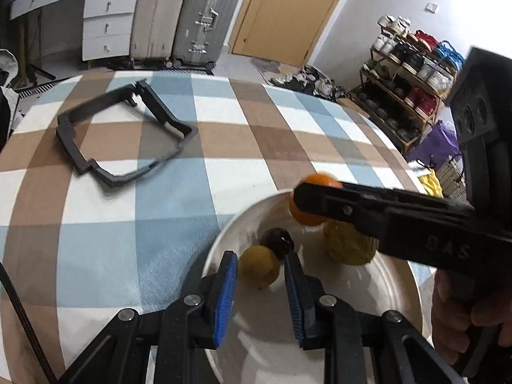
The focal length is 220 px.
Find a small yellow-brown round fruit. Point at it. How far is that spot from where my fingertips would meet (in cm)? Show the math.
Where the fingertips would meet: pixel (260, 258), depth ≈ 13.1 cm
Small yellow-brown round fruit: pixel (258, 266), depth ≈ 13.2 cm
Ahead = object depth - fingertip depth = 13.2 - 13.1 = 0.1 cm
Right of the fingertips ≈ -0.1 cm
Down from the fingertips ≈ 0.6 cm
Total distance = √(ahead² + right² + down²) = √(0.1² + (-0.1)² + 0.6²) = 0.6 cm
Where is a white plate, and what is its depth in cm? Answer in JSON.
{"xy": [274, 380], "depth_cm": 10.7}
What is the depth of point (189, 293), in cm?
13.1
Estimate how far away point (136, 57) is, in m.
1.069
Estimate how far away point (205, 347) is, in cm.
6.2
